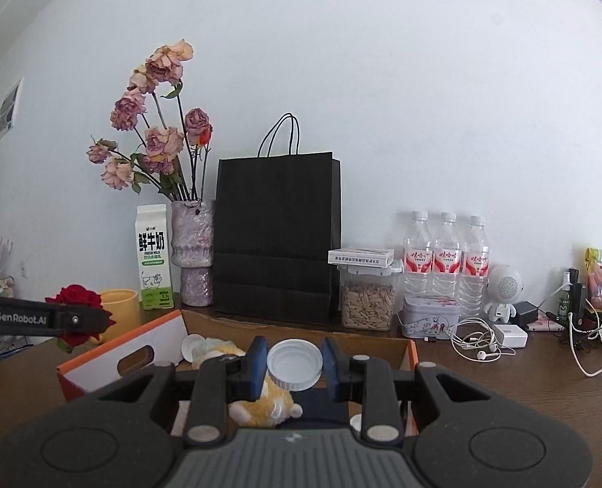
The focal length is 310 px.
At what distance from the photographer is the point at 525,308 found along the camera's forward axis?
0.521 m

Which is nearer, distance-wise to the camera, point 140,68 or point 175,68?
point 175,68

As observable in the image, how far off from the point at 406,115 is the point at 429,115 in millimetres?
54

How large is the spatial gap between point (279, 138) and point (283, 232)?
0.241m

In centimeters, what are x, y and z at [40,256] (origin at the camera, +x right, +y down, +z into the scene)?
(-120.9, 2.4, 103.7)

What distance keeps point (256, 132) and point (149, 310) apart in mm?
483

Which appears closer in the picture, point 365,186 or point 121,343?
point 121,343

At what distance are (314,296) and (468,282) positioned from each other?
315mm

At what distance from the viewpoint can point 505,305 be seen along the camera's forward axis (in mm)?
524

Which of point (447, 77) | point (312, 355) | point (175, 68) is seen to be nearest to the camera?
point (312, 355)

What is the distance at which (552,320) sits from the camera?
497mm

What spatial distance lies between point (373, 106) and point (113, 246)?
86.6cm

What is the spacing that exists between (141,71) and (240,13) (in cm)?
37.0

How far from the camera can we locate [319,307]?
1.859ft

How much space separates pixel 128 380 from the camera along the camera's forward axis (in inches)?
2.87

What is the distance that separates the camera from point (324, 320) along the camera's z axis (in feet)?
1.851

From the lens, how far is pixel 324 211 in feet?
1.799

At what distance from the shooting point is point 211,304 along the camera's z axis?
0.669m

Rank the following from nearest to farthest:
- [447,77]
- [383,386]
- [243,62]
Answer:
[383,386] → [447,77] → [243,62]

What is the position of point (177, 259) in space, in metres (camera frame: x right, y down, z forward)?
(-0.273, 0.031, 0.638)

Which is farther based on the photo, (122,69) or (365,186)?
(122,69)

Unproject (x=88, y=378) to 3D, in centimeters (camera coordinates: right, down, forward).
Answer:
(-22.5, 13.7, 24.0)

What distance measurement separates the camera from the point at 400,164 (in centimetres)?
61.3
